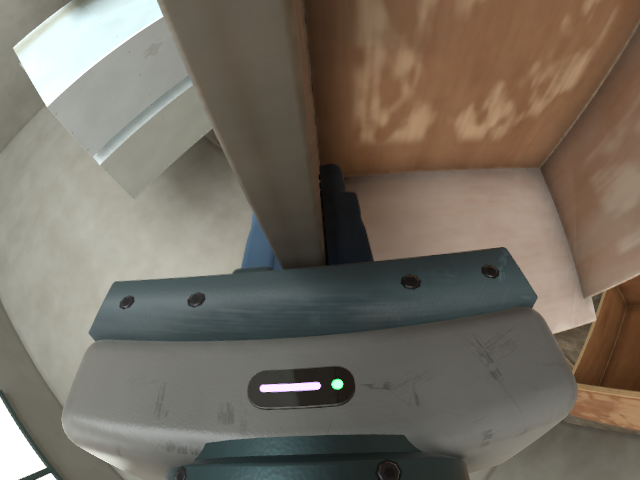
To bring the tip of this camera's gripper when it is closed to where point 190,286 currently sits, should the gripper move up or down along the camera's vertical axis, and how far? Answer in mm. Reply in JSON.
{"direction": "down", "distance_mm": 40}

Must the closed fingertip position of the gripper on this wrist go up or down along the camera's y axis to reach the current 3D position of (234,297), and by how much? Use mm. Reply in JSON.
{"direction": "down", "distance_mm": 41}

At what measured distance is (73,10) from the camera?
42.48 inches

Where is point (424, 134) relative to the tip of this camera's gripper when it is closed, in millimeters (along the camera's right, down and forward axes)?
(113, -80, 150)

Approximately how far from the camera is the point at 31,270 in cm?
234.9

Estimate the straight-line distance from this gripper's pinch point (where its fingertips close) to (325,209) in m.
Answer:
0.043

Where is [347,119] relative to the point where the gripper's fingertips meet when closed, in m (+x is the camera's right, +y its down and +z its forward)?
(0.032, -0.084, 0.127)

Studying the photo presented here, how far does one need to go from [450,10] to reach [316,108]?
142 mm

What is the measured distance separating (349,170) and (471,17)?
0.215 metres

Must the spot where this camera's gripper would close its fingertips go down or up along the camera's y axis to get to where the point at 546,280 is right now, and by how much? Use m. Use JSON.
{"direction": "down", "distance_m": 0.075}

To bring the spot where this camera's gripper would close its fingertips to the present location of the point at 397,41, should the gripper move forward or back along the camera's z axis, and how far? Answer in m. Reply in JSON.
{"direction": "forward", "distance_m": 0.047}

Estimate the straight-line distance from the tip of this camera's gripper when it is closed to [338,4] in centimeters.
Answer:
13.2

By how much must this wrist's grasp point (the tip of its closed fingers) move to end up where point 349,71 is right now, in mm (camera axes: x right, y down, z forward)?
(30, -106, 74)

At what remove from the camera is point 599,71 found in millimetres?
208

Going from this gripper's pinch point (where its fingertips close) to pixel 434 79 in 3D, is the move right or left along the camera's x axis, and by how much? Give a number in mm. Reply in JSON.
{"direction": "right", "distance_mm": 104}

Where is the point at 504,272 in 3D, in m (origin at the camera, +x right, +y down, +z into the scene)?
(0.045, 0.008, 0.071)

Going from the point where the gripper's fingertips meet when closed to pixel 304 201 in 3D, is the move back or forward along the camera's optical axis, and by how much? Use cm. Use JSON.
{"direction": "back", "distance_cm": 10.6}

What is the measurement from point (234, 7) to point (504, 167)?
433 millimetres

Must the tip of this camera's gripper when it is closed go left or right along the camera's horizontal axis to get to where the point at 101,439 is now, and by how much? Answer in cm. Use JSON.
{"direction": "left", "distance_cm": 3.6}

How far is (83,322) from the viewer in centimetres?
228.6
